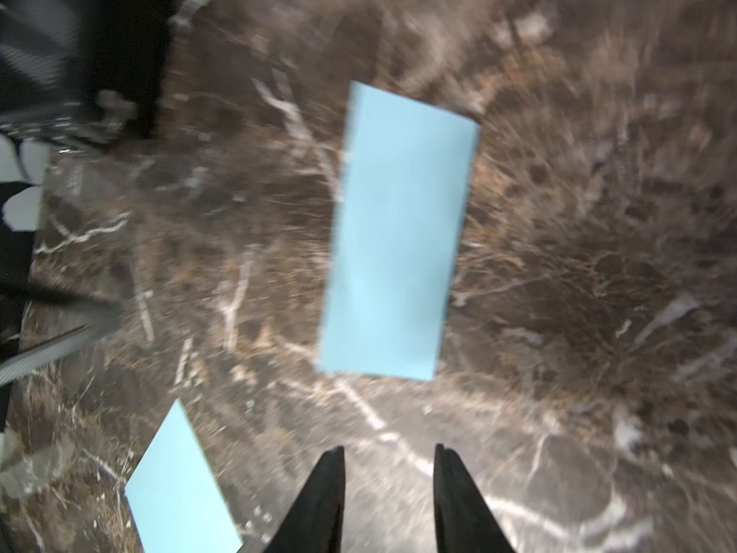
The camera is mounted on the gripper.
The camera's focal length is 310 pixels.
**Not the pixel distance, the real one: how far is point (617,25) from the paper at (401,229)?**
about 12.3 centimeters

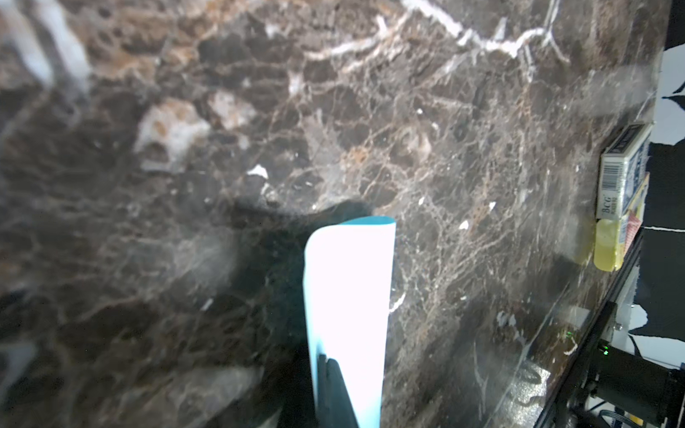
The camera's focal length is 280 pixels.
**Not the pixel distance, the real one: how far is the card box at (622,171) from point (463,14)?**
about 27.3 centimeters

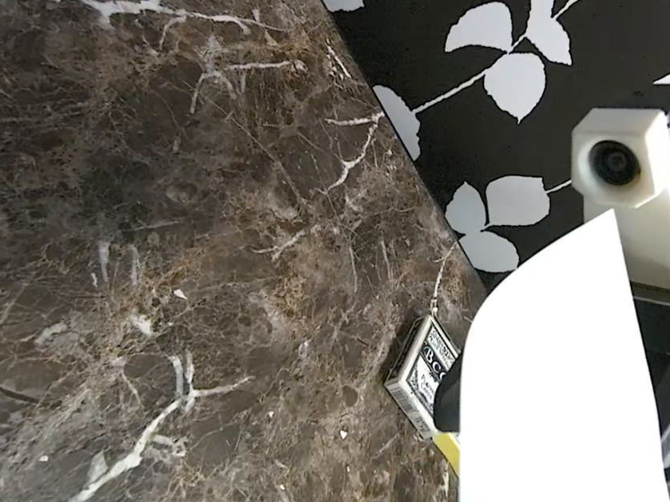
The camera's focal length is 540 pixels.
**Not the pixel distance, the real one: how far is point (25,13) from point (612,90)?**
about 55.3 centimeters

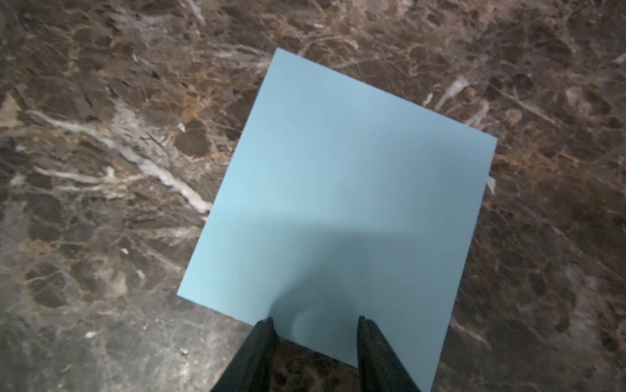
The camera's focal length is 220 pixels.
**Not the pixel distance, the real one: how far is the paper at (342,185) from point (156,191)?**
about 8.7 centimeters

